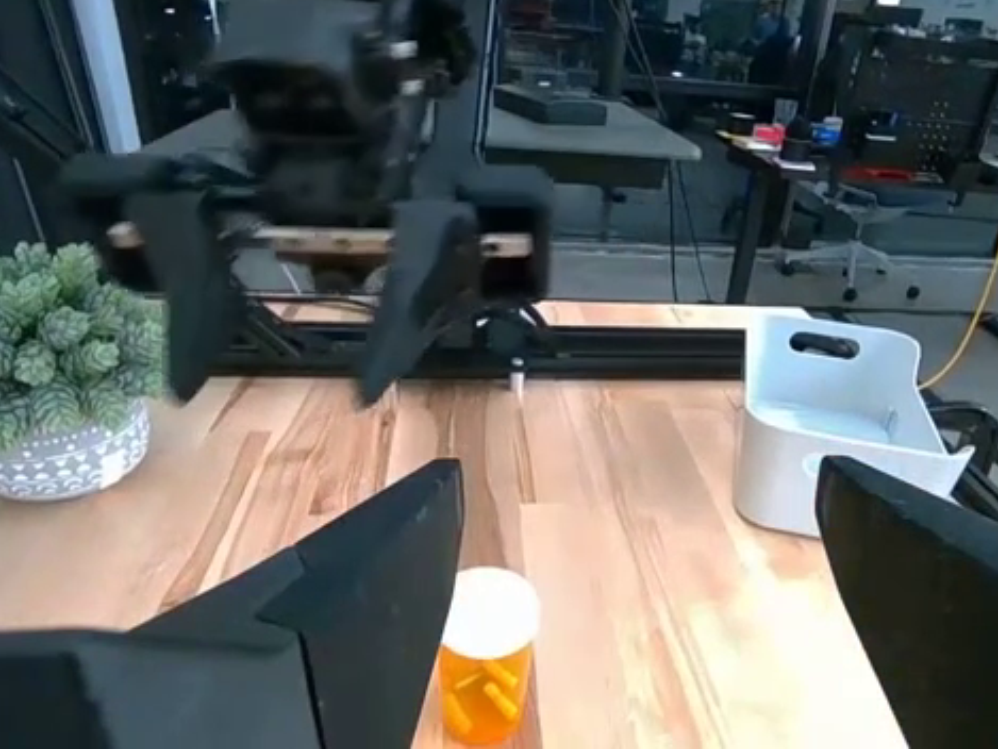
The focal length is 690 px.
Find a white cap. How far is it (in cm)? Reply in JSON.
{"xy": [496, 609], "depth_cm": 29.3}
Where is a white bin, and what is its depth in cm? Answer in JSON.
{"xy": [833, 407], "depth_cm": 59.0}
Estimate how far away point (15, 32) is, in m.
2.364
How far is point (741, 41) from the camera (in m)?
3.371
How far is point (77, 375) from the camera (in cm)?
38.0
